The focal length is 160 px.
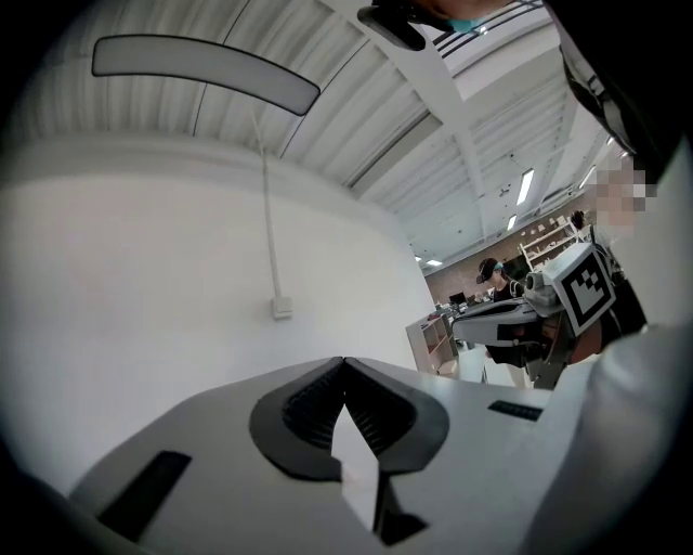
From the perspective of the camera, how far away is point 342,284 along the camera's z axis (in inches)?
39.29

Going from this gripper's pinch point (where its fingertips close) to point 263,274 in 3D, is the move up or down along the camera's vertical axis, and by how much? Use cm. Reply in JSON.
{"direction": "up", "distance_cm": 7.2}

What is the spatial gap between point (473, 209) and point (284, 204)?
3.620m

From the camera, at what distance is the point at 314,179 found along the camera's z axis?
1291 millimetres

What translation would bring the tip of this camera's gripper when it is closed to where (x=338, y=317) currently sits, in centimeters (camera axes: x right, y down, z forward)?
(-3.7, 15.6, 76.8)

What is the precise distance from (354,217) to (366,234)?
19.7 cm

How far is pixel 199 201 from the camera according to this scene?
0.592m

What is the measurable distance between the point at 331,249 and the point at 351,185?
3.411ft

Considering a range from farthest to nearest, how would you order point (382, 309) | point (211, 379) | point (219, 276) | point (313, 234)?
1. point (382, 309)
2. point (313, 234)
3. point (219, 276)
4. point (211, 379)

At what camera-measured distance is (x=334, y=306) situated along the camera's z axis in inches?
35.04

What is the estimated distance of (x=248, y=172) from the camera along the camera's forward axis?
84.7cm

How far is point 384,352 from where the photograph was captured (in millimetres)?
996

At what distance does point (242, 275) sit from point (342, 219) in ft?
3.044

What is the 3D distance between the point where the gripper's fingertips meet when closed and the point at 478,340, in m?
0.165

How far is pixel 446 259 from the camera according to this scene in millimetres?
5168

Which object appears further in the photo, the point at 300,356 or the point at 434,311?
the point at 434,311

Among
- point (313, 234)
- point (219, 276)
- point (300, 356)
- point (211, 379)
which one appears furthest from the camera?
point (313, 234)

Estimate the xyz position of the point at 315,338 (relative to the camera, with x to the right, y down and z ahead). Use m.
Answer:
(-0.132, 0.283, 0.739)

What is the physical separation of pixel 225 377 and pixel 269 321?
0.272 m

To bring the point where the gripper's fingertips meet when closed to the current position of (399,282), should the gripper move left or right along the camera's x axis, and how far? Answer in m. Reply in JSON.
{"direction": "right", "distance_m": 0.519}

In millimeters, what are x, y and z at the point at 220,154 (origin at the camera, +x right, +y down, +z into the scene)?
(-794, -805, 747)

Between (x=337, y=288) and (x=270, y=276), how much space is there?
0.391 m

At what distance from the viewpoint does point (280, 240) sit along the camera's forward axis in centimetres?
83.2

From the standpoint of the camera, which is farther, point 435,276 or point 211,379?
point 435,276

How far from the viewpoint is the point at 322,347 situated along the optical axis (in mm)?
739

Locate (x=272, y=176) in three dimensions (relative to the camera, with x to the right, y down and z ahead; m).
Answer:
(-0.497, -0.719, 0.976)

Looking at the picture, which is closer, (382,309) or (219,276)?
(219,276)
